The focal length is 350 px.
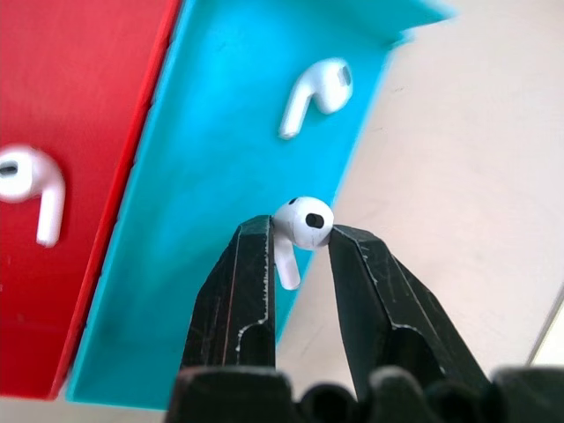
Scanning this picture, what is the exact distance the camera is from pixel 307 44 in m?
0.125

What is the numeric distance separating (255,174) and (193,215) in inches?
1.07

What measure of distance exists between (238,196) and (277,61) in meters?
0.051

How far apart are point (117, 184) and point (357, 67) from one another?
9.7 centimetres

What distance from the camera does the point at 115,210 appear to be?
11.6cm

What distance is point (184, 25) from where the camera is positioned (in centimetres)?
10.6

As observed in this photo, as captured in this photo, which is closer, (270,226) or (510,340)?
(270,226)

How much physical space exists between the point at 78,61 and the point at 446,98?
0.140m

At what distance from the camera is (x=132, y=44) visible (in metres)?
0.109

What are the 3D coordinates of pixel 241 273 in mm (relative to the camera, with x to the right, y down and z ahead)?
(-7, 12, 69)

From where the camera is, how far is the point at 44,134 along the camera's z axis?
10.9 cm

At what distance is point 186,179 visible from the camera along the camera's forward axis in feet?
0.401

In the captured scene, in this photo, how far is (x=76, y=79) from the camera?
0.108 metres

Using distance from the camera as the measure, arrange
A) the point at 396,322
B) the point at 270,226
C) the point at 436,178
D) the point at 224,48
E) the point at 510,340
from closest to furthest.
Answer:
the point at 396,322, the point at 270,226, the point at 224,48, the point at 436,178, the point at 510,340

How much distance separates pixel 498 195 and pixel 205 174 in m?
0.142

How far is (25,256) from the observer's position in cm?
11.7

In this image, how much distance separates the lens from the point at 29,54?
104mm

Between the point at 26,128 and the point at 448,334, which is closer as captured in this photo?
the point at 448,334

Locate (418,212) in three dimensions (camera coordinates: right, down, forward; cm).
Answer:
(6.4, 0.1, 15.8)

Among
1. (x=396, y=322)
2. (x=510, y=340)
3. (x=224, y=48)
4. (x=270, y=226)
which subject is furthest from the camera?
(x=510, y=340)

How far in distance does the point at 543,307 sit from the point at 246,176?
189 millimetres

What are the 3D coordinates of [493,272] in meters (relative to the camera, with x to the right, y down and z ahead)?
(0.112, 0.032, 0.180)

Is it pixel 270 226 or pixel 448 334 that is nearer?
pixel 448 334
